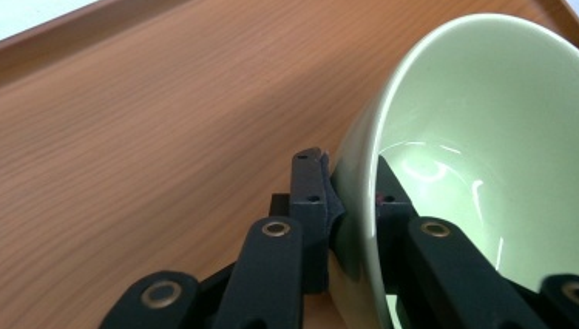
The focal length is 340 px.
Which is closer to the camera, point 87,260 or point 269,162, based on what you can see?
point 87,260

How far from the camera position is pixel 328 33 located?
16.5cm

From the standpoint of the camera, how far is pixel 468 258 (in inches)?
2.39

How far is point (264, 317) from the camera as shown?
0.05 meters

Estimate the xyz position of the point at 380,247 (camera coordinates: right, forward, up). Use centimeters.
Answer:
(2.1, 7.8, -1.9)

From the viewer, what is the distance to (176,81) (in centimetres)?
13.9

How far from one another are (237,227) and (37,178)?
71 millimetres

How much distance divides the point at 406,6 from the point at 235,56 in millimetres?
103

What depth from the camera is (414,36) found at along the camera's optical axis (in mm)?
180

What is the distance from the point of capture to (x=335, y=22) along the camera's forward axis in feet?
0.55

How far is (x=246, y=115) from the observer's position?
0.14 m

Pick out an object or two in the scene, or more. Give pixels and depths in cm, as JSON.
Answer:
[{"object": "tray", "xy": [130, 130], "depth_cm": 13.0}, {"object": "green bowl", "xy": [508, 153], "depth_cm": 14.5}]

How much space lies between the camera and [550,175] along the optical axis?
0.13 metres

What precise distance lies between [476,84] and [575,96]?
32 millimetres

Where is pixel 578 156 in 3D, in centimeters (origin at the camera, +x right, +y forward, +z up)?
(10.9, 12.1, 0.3)

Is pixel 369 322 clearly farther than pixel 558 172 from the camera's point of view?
No

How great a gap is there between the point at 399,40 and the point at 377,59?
0.064ft

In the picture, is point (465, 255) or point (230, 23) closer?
point (465, 255)
